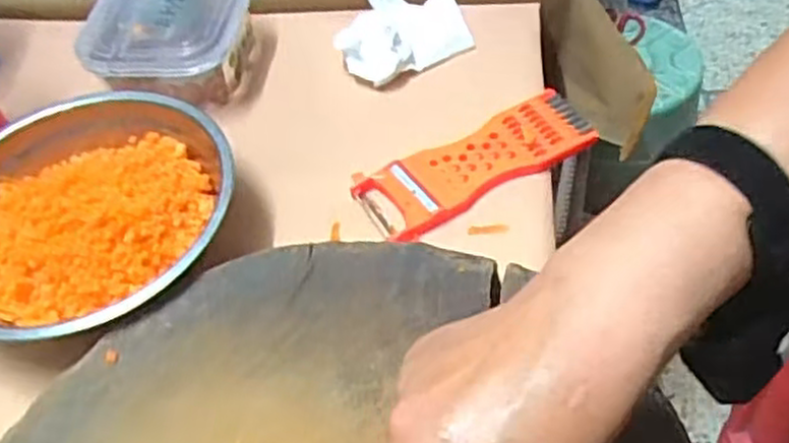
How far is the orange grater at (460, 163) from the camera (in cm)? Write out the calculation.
Edge pixels: (367, 215), (584, 118)
Real span ≈ 16.6 cm
Span in pixels = √((584 − 367)² + (215 − 118)²) = 238 px
Focal length ≈ 780 px
Distance = focal length × real span ÷ span in pixels = 780 × 16.6 ÷ 238 = 54.4 cm
